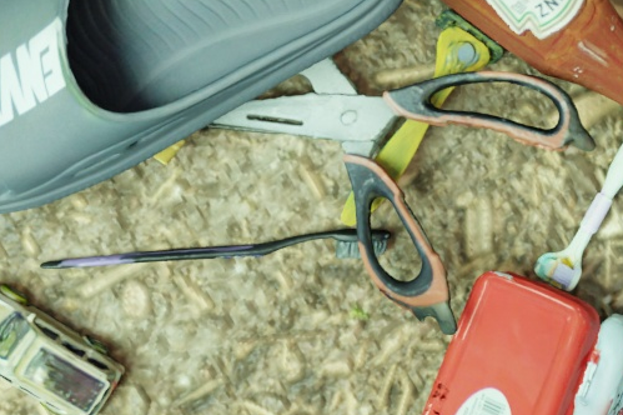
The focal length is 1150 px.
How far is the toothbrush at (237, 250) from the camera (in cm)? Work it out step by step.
Edge pixels: (47, 261), (388, 243)
Real span parallel to the image plane ≈ 18.6 cm
Span in the image = sqrt((388 - 47)^2 + (261 - 243)^2) = 341 px
Distance = focal length * real span / span in the image = 1150 * 18.6 / 341 = 62.7 cm
